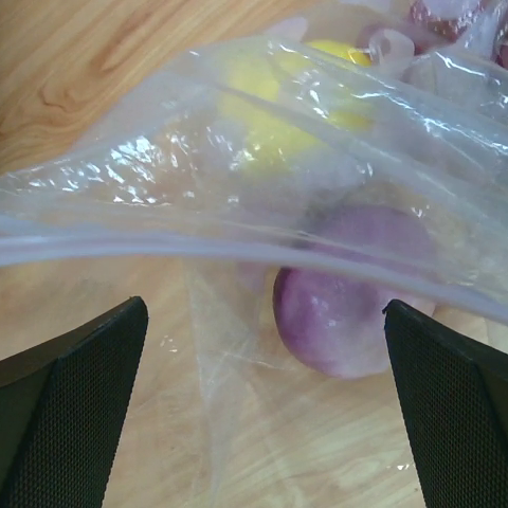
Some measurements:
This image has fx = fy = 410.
[INFO] end effector approach offset of the bag near column 424, row 180: 78 mm.
[INFO] lateral correction for the bag near column 424, row 180: Right.
